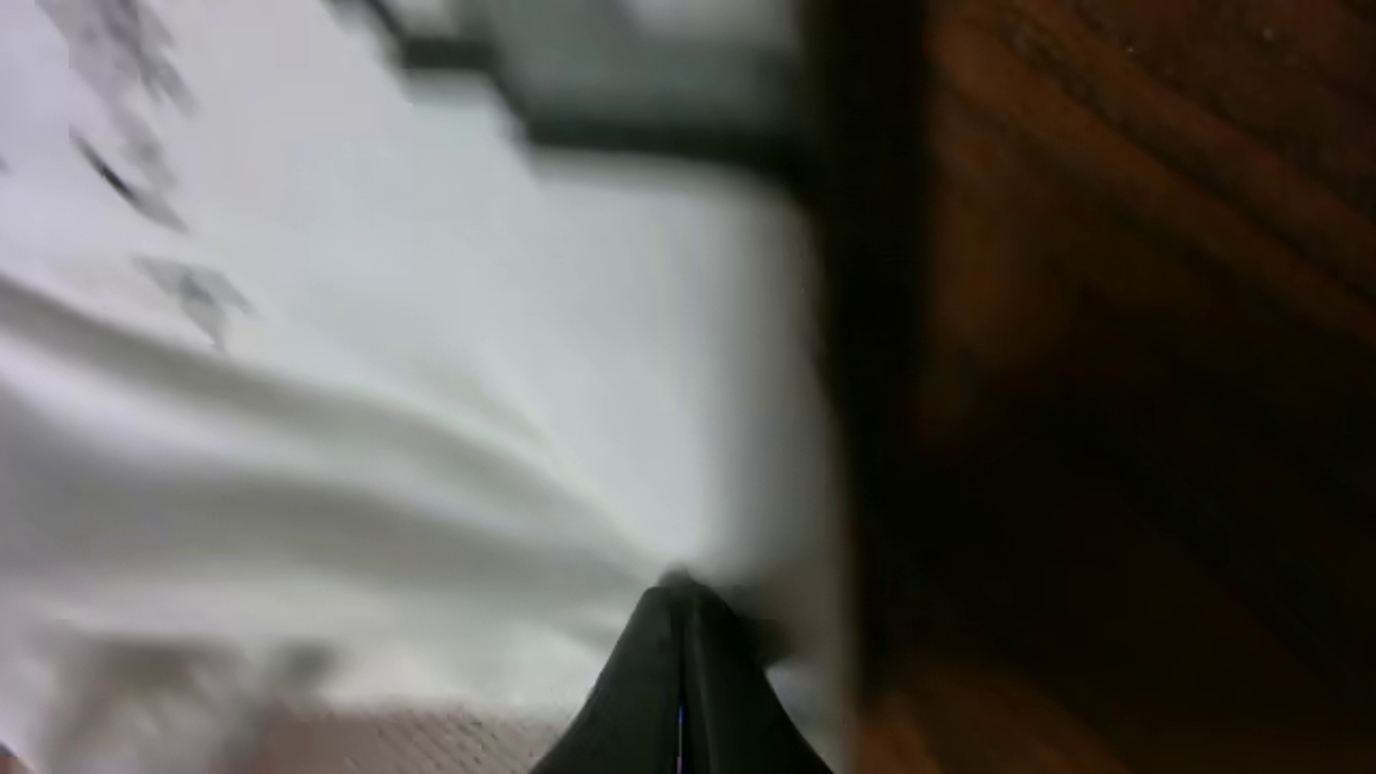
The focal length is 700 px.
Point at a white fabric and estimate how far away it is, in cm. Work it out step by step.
Location: (383, 459)
Endpoints: (422, 93), (422, 701)
Apparent size = 701 - 93 = 608 px
Real size ~ 9.5 cm
Depth = focal length * real size / apparent size = 700 * 9.5 / 608 = 10.9 cm
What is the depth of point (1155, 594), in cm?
8.5
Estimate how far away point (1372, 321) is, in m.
0.073
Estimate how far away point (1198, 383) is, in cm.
7.9
